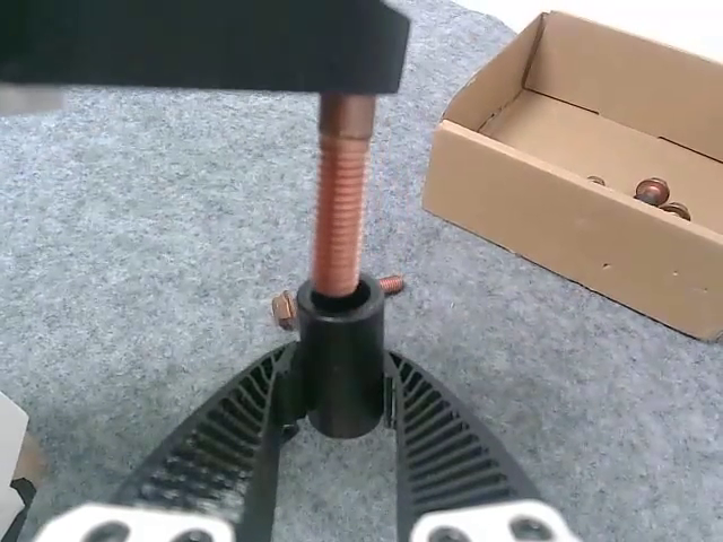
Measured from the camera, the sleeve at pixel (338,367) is 11 centimetres away.
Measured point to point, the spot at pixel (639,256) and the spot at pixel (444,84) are 23 centimetres apart.
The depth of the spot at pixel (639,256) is 27 centimetres.
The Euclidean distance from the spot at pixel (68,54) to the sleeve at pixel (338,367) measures 8 centimetres.
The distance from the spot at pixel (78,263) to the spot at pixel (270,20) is 27 centimetres.
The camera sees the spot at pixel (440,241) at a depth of 32 centimetres.
